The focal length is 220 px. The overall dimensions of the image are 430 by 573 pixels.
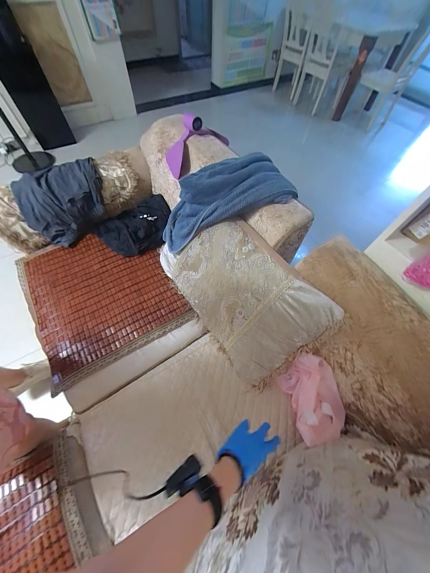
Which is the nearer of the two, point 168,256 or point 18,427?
point 18,427

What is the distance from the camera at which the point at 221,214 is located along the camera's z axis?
0.715 metres

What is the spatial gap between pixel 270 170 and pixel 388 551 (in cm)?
88.9

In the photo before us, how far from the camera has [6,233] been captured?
96.8 centimetres

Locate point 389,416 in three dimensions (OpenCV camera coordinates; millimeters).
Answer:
(462, 344, 575)

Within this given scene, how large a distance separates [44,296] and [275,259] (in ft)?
3.123

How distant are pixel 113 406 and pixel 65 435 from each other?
6.78 inches

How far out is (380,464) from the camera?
0.481 metres

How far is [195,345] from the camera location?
0.855m

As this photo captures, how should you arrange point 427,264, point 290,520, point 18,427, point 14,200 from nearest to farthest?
point 290,520 → point 427,264 → point 18,427 → point 14,200

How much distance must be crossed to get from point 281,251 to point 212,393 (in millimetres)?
538

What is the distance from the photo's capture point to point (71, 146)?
2180 mm

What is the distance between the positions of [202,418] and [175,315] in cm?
37.8

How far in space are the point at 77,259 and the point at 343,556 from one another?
122.3 centimetres

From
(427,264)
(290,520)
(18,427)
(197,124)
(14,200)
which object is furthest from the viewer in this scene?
(14,200)

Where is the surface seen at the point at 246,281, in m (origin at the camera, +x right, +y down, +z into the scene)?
(0.097, -0.014, 0.673)

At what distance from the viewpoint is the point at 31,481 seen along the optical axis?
62.3 cm

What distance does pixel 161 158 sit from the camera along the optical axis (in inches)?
39.48

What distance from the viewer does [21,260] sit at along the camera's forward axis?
1.014 metres

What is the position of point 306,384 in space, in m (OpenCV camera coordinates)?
(0.296, 0.319, 0.706)

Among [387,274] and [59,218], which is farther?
[59,218]

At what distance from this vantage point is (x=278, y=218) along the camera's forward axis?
69.3cm

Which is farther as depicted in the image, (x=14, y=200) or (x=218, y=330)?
(x=14, y=200)
